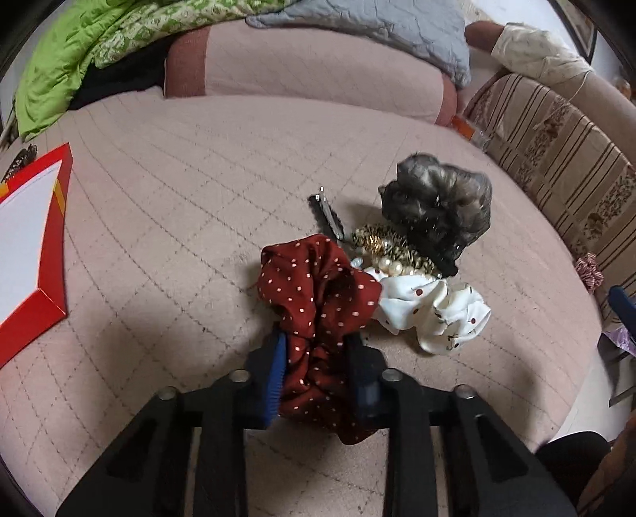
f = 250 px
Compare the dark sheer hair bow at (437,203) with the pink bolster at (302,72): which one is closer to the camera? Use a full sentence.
Looking at the dark sheer hair bow at (437,203) and the pink bolster at (302,72), the camera sits closer to the dark sheer hair bow.
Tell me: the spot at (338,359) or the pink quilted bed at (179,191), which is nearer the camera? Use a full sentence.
The spot at (338,359) and the pink quilted bed at (179,191) differ in depth, and the closer of them is the spot at (338,359).
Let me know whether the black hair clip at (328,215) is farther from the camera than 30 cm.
Nope.
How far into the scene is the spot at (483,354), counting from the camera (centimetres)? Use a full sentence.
Seen from the camera, the spot at (483,354) lies at a depth of 15.0 cm.
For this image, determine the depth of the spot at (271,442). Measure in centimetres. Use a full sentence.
As far as I can tell, the spot at (271,442) is 9.4 cm from the camera.
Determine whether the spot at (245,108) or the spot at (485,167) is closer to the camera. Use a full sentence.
Between the spot at (245,108) and the spot at (485,167), the one that comes first in depth is the spot at (245,108).
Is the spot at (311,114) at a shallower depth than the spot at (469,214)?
Nope.
